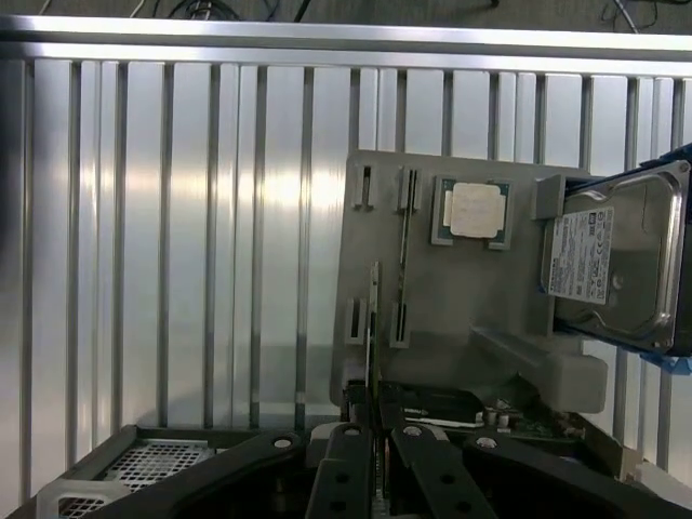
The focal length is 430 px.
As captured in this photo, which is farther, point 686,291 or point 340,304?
point 340,304

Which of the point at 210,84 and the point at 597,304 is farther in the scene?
the point at 210,84

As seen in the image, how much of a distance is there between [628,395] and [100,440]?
0.460 m

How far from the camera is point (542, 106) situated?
0.367 meters

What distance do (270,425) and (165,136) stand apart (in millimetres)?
264

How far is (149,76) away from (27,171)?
133mm

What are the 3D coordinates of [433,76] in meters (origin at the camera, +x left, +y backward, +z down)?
(-0.075, -0.362, -0.161)

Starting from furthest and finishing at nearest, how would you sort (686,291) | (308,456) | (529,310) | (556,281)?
(529,310), (556,281), (686,291), (308,456)

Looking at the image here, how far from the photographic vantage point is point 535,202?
356 mm

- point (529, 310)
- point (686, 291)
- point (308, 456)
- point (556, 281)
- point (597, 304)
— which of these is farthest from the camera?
point (529, 310)

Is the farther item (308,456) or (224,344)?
(224,344)

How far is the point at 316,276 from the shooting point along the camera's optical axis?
36.2 centimetres

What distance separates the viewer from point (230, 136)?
36.2 centimetres

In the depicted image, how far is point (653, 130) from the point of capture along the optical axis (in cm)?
36.3

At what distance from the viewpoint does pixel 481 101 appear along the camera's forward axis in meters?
0.362

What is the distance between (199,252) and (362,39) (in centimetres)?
22.9

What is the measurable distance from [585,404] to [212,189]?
0.311m

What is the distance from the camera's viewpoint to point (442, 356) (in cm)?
35.8

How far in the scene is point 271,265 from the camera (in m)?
0.363

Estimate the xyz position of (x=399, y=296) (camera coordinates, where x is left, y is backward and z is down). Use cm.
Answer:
(-4.5, -34.8, 2.6)

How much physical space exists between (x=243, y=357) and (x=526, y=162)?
0.962 ft

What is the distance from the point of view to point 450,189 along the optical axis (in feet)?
1.134

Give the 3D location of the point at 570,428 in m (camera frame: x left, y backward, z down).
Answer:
(-0.152, -0.284, 0.111)
